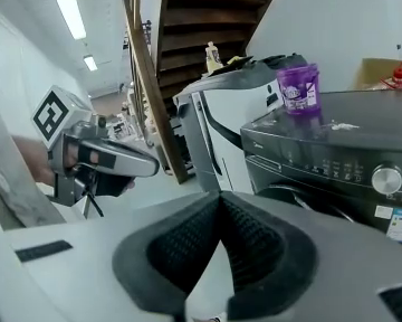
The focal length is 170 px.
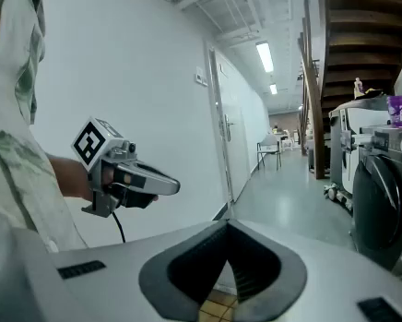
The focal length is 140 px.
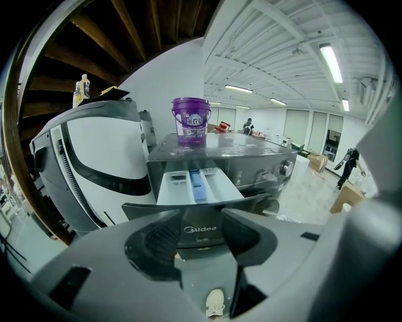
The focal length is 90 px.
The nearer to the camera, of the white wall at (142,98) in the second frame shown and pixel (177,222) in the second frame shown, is the white wall at (142,98) in the second frame shown.
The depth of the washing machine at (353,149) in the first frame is 0.3 metres.
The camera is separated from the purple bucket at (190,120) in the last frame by 0.4 metres.
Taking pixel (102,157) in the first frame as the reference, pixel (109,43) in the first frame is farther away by 2.7 metres.
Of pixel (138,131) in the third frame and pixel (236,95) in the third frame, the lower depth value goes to pixel (138,131) in the third frame.
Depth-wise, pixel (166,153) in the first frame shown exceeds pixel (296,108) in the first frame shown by 1.5 metres.
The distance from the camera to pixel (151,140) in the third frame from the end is 2.4 metres.
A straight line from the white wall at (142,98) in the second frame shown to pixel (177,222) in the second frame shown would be 0.9 metres long.
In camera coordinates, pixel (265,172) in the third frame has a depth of 0.3 metres.
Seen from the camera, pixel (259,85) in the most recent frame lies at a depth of 2.8 metres.
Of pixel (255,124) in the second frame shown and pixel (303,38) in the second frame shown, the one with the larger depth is pixel (255,124) in the second frame shown.
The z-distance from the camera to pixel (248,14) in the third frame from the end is 1.5 metres.
